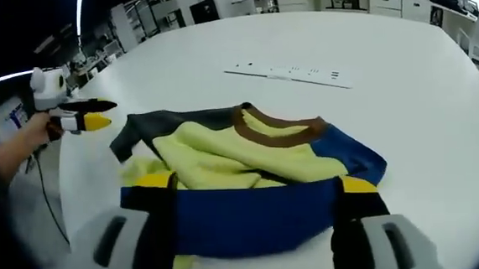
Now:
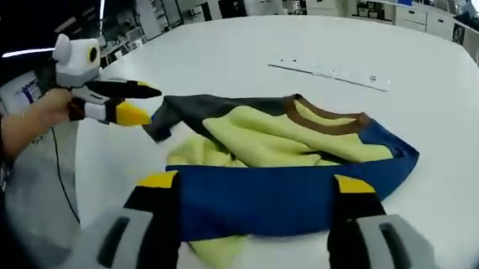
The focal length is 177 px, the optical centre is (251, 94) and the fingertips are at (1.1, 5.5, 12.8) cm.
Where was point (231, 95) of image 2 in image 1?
[186, 108]
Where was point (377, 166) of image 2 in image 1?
[323, 187]
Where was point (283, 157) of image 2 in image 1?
[218, 176]
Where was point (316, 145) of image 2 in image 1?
[254, 163]
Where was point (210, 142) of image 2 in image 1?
[159, 162]
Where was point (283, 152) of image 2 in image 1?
[220, 172]
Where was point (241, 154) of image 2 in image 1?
[181, 175]
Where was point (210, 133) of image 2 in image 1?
[158, 153]
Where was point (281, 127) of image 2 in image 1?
[219, 143]
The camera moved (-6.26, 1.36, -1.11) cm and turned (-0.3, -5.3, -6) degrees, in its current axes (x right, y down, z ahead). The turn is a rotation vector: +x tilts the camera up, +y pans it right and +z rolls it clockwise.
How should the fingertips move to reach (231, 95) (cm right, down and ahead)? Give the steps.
Same point in image 1: (186, 108)
Lens distortion: too large to triangulate
Depth ~ 36.7 cm
Right of the camera = (x - centre x) * depth / focal length = (231 - 251) * 36.7 / 177 = -4.1 cm
Down from the camera = (y - centre y) * depth / focal length = (95 - 94) * 36.7 / 177 = 0.2 cm
Offset = (right, down, depth) - fingertips = (-4.1, 0.2, 36.7) - (1.1, 5.5, 12.8) = (-5.2, -5.3, 23.9) cm
If I closed now, would that point be between the fingertips? no
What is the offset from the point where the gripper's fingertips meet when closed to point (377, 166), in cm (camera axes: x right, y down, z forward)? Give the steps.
Same point in image 1: (323, 187)
Lens distortion: too large to triangulate
Depth ~ 13.8 cm
Right of the camera ~ 13.0 cm
Down from the camera ~ 7.4 cm
Offset = (right, down, depth) - fingertips = (13.0, 7.4, 13.8) - (1.1, 5.5, 12.8) = (11.9, 1.9, 1.0) cm
If I closed now, would that point be between the fingertips? no
